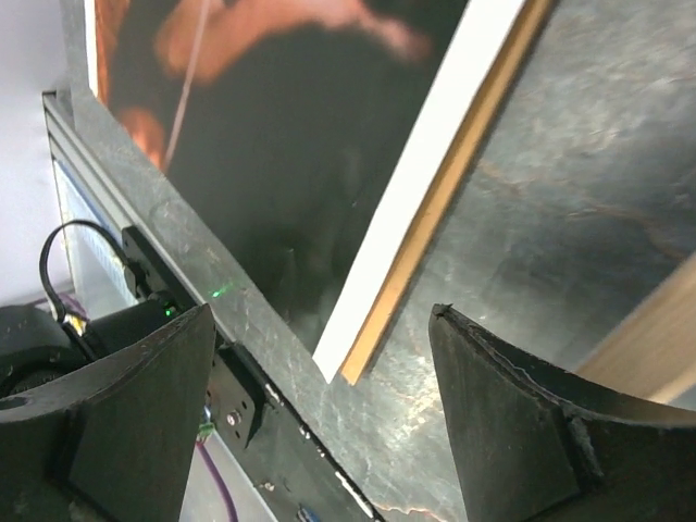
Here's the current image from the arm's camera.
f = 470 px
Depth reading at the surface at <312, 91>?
186 mm
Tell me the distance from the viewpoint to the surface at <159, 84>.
274 mm
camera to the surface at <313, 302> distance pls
225 mm
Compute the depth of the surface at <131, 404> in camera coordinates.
83 mm
